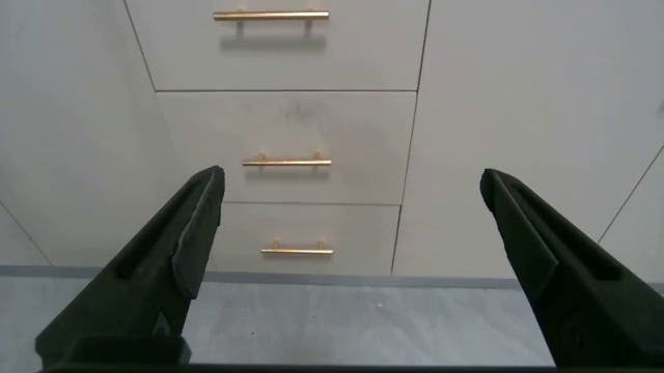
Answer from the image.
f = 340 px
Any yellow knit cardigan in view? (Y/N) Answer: N.
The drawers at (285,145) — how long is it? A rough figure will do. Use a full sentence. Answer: The span of the drawers at (285,145) along its longest direction is 403mm.
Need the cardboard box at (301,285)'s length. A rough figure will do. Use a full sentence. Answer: The camera can't see the cardboard box from here.
